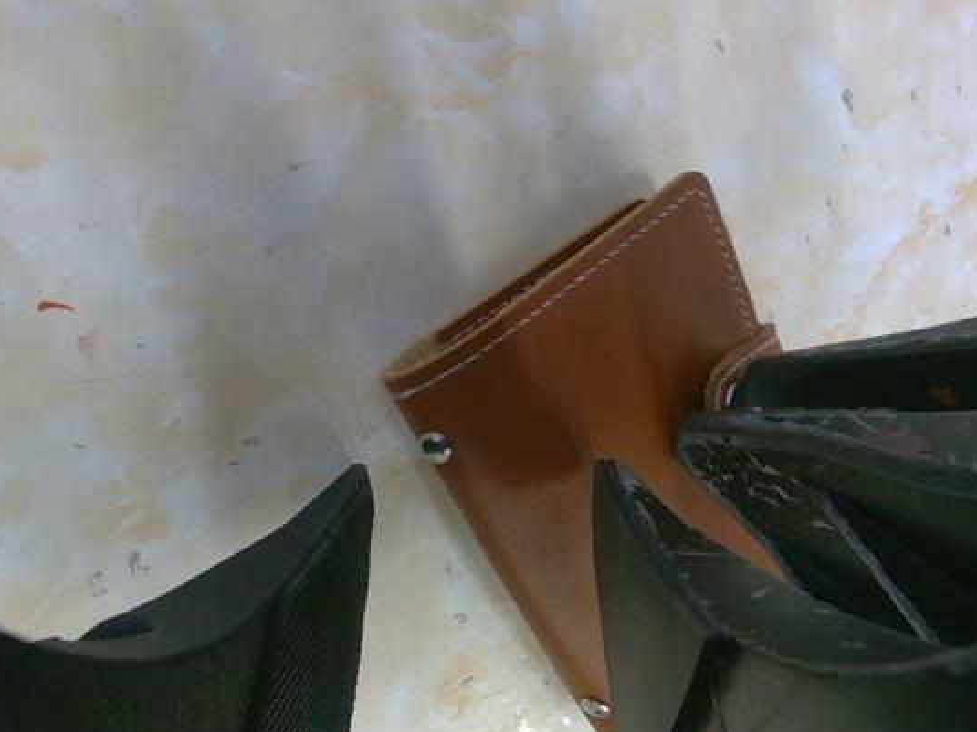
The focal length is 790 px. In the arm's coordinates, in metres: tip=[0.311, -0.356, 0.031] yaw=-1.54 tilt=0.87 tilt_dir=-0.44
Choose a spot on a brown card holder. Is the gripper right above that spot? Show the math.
Brown card holder: at (550, 386)
Going straight down, the gripper lands at: (476, 476)
Error right in the image: about 0.014 m
Error up in the image: about 0.017 m
Image right, in the arm's axes = (cos(yaw), sin(yaw)) = (cos(-1.54), sin(-1.54)) = (0.031, -1.000)
Image up, in the arm's axes = (-sin(yaw), cos(yaw)) = (1.000, 0.031)
Move = error right * image right + error up * image up = 0.014 * (0.031, -1.000) + 0.017 * (1.000, 0.031) = (0.017, -0.013) m
New position = tip + move = (0.311, -0.356) + (0.017, -0.013) = (0.328, -0.369) m
Length of the move = sqrt(0.017^2 + (-0.013)^2) = 0.021 m
Lined up (within 0.02 m)? 0.021 >= 0.02, so no
